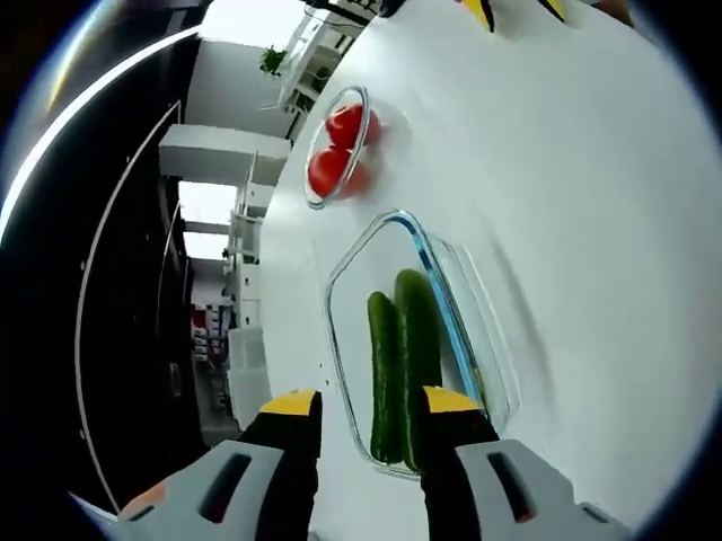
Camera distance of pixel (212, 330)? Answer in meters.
5.185
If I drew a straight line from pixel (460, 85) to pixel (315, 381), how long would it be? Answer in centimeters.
50.3
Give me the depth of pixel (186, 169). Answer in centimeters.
306.1
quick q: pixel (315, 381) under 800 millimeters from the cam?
Yes.
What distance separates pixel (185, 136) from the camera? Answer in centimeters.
261.8
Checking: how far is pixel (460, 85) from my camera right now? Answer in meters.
0.169
